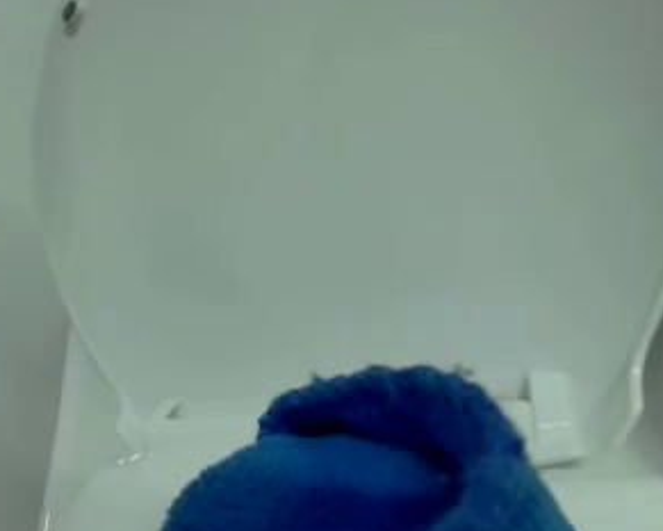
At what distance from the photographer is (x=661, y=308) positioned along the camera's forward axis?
0.09 meters

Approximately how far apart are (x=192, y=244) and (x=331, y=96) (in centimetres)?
10.4

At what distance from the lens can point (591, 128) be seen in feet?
0.34

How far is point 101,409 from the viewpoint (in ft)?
0.78

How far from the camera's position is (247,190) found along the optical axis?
17.7 centimetres

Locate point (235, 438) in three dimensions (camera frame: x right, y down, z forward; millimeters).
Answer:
(-57, 92, 177)

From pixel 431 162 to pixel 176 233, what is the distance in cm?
14.1

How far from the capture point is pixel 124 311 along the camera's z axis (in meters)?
0.22

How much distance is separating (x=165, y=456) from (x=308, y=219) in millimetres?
164

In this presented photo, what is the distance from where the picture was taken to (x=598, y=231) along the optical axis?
0.349 ft

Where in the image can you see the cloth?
(365, 513)

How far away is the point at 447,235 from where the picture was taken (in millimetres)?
136

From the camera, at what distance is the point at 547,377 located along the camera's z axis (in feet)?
0.39

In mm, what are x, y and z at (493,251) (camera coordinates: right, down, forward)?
(62, -8, 128)

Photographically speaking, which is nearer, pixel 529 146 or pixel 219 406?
pixel 529 146

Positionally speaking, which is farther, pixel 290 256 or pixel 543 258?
pixel 290 256

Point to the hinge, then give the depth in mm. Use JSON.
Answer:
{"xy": [550, 409], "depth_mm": 111}

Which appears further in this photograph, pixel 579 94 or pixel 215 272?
pixel 215 272

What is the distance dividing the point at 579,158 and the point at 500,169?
30mm
